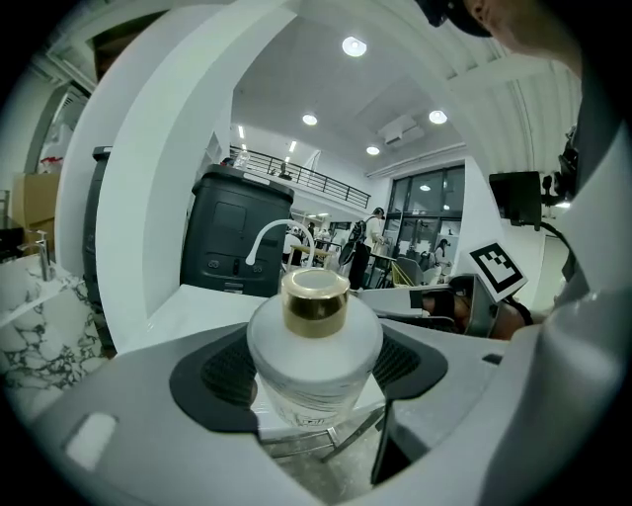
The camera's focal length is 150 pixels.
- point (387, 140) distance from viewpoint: 158 inches
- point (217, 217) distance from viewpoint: 25 inches
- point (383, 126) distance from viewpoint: 151 inches
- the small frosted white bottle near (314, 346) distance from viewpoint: 2 inches
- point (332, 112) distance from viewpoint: 150 inches
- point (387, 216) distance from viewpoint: 232 inches
